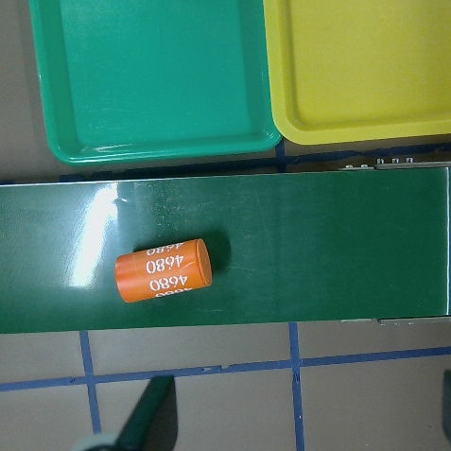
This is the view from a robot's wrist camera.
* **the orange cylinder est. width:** 4.6 centimetres
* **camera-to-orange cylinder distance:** 40.8 centimetres
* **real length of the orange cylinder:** 8.8 centimetres
